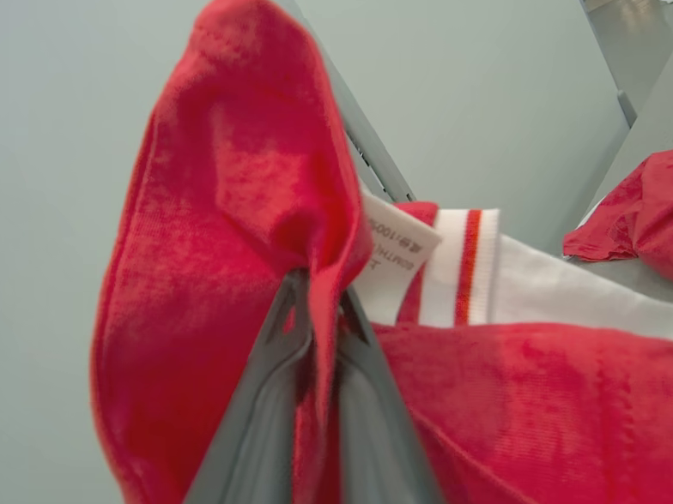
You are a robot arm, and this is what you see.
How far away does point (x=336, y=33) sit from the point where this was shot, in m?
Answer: 0.755
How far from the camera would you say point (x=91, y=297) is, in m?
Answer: 0.483
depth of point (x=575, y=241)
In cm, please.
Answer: 62.1
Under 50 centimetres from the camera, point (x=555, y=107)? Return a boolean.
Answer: false
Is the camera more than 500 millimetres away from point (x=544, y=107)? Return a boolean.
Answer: true
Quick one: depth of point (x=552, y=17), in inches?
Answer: 46.5
